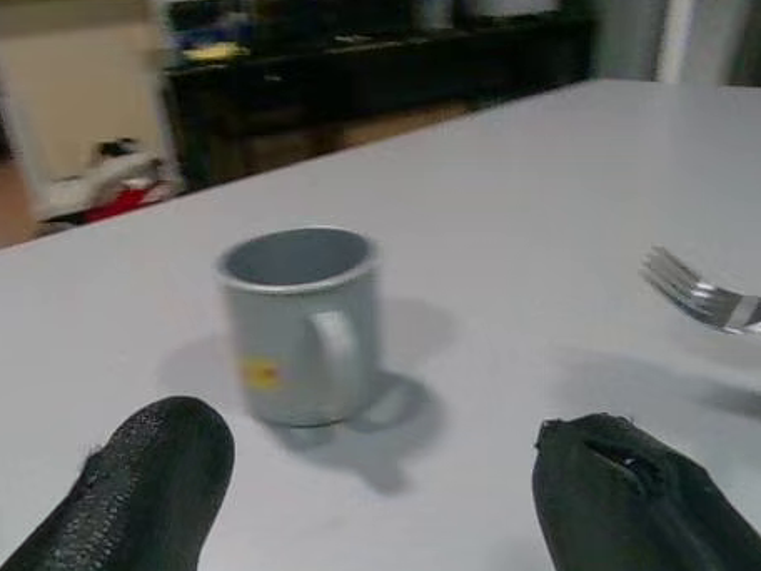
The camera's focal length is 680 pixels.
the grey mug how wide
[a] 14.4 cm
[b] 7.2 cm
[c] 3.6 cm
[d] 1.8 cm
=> b
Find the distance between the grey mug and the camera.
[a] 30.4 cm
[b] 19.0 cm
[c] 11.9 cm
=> a
